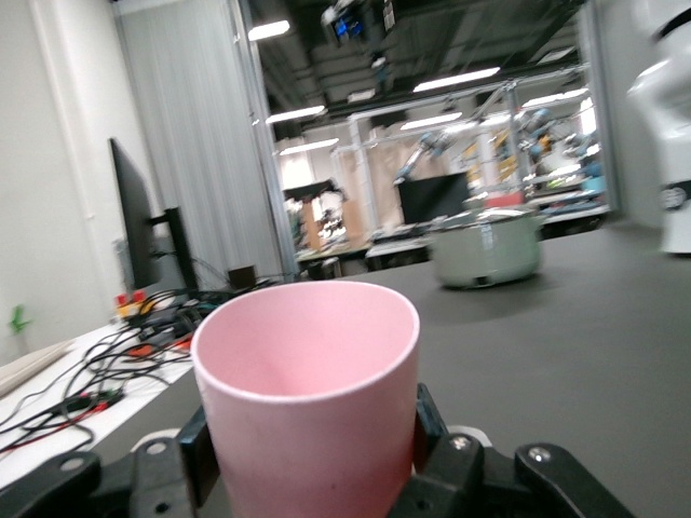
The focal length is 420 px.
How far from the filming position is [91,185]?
87.86 inches

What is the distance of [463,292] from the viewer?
0.894 metres

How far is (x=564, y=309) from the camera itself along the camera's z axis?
64.1 centimetres

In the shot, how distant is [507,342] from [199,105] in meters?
2.702

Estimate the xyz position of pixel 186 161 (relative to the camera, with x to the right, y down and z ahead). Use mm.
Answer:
(-1068, -670, 2733)

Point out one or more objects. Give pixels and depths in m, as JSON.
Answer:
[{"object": "grey pot", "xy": [486, 246], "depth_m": 0.860}, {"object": "pink cup", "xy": [308, 400], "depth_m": 0.092}]

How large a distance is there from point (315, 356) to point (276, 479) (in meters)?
0.054

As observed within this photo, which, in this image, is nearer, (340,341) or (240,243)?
(340,341)

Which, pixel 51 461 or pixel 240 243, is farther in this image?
pixel 240 243

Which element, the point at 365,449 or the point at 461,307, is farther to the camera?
the point at 461,307

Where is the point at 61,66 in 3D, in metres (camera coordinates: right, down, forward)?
(-1.524, -1.043, 2.194)

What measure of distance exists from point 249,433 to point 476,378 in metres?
0.404

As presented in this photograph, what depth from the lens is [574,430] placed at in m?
0.325

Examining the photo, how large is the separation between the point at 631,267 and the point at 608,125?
77.5 cm

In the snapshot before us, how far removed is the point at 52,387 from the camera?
0.788 m

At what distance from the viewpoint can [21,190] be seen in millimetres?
2258

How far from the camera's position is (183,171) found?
273.9cm

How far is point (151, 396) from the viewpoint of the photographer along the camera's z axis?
0.632 m
